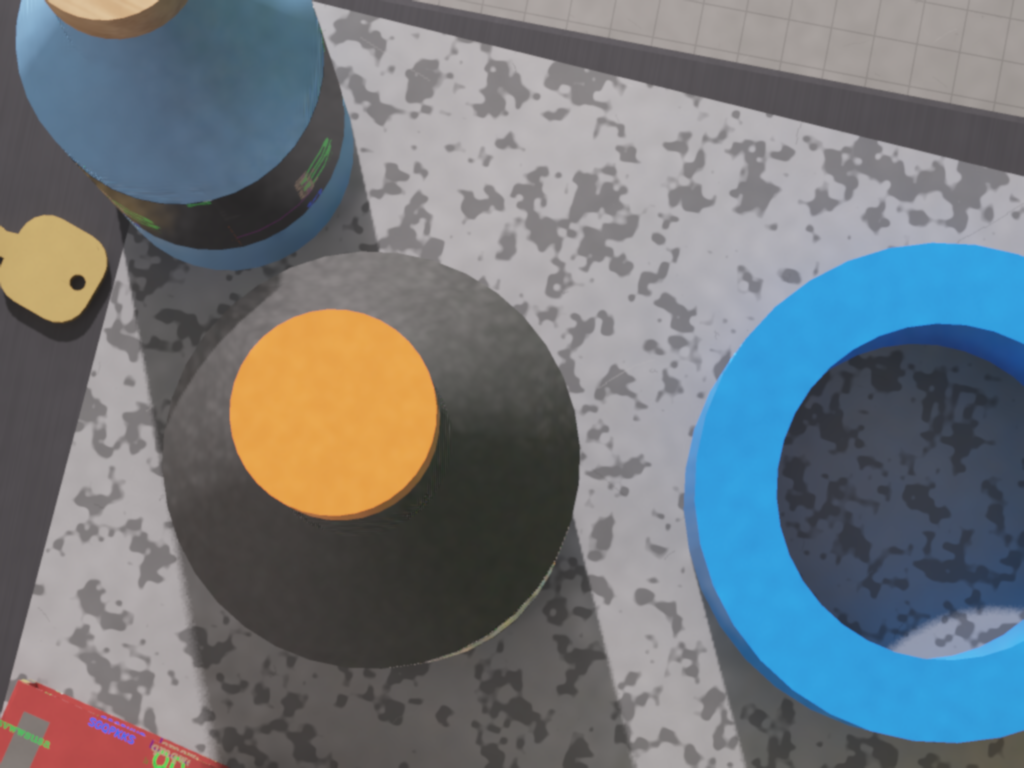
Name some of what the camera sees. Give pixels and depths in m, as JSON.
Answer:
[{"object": "bottle", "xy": [372, 461], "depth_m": 0.452}]

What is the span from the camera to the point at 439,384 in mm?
519

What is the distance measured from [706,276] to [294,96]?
16.9cm

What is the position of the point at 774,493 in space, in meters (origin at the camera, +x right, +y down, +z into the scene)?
(0.059, 0.025, 0.705)

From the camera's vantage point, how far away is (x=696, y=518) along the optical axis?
706 mm

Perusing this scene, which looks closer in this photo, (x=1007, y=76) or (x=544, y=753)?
(x=544, y=753)

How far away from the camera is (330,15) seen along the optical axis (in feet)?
2.503

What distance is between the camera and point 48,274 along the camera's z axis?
2.478ft

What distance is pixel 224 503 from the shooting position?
21.21 inches

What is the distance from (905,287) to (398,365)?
0.277m

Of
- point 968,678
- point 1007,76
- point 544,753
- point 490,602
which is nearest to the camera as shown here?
point 490,602

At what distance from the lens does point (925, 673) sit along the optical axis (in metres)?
0.701

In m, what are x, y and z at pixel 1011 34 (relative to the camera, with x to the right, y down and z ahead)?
(0.249, -0.174, 1.561)

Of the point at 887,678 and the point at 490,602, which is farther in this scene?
the point at 887,678

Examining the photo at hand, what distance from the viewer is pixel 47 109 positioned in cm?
61.4

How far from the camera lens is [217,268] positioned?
755 millimetres

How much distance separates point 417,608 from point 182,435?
0.053m

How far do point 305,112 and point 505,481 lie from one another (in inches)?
4.97
